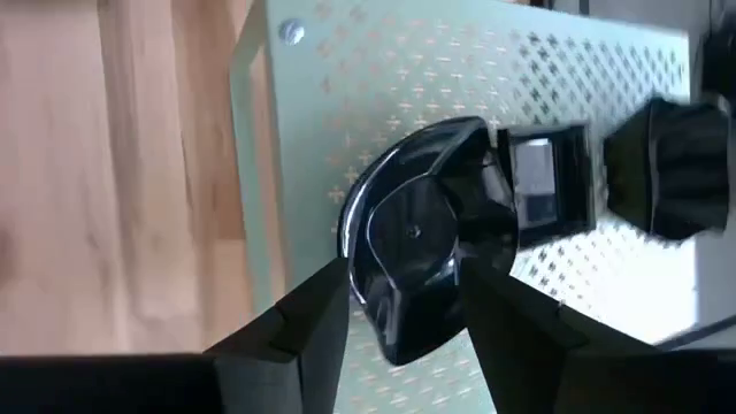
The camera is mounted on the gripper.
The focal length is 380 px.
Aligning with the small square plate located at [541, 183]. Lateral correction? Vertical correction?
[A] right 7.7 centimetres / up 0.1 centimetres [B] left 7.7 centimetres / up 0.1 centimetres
A
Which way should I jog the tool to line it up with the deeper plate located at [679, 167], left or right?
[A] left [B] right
B
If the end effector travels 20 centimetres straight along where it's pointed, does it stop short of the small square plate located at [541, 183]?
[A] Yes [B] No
B
